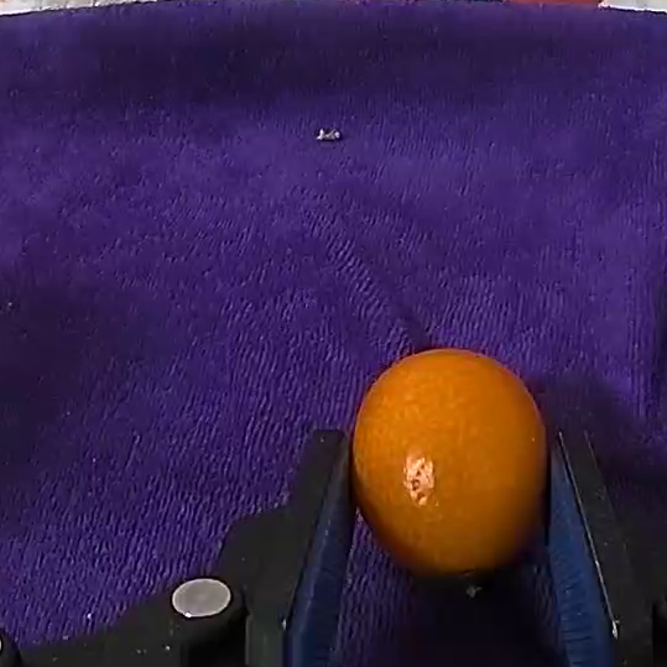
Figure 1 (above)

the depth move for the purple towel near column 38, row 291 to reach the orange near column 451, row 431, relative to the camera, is closer
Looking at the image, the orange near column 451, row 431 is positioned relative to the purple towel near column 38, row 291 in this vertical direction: down.
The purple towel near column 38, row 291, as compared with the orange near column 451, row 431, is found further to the left in the image.
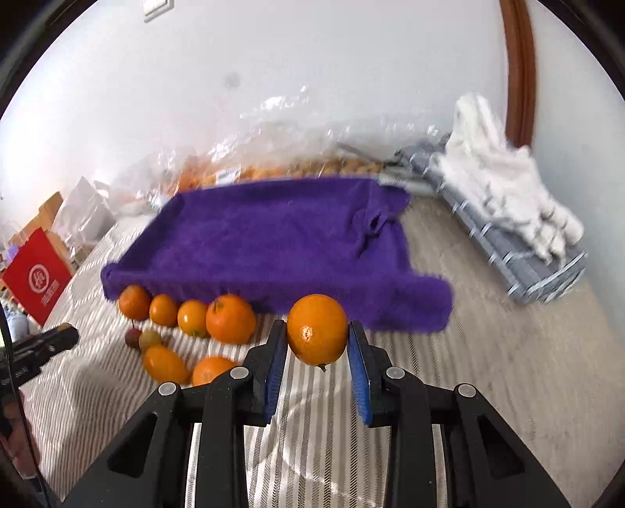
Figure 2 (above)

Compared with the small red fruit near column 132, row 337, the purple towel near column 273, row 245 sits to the right in the photo.
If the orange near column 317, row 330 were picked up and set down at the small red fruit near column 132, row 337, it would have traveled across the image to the left.
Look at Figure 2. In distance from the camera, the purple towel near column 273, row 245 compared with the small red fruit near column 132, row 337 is farther.
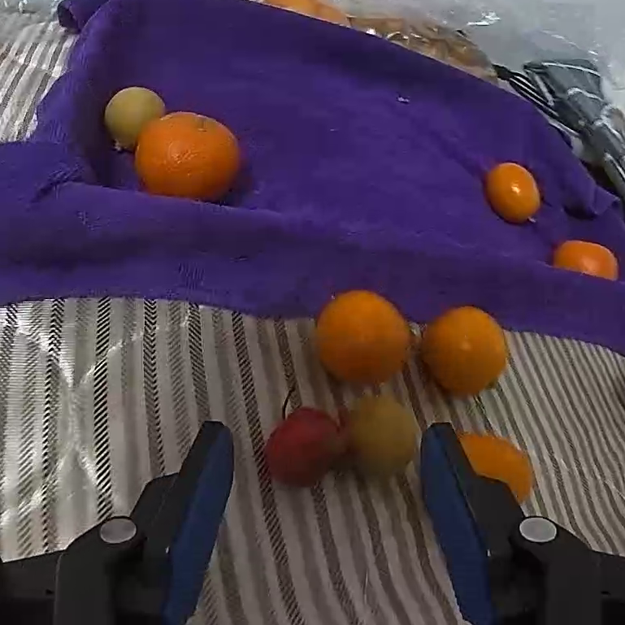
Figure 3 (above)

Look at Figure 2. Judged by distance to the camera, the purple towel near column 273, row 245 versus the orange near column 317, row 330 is farther.
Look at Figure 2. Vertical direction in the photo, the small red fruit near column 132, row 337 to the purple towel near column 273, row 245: up.
